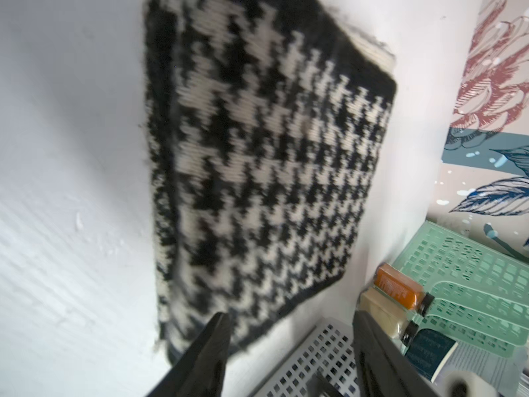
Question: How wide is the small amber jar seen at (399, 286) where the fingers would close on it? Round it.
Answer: Around 0.05 m.

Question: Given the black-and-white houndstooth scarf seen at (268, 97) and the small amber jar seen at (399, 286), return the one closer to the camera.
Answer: The black-and-white houndstooth scarf.

